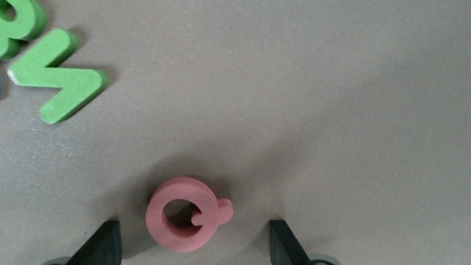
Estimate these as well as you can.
[request] Determine if the green zigzag letter seen at (x=35, y=69) is positioned left of the end effector. True or false?
[reply] true
[request] How far up or down in the gripper frame must the TCP shift to be aligned with the green zigzag letter seen at (x=35, y=69)? Say it as you would aloud.
[reply] up: three inches
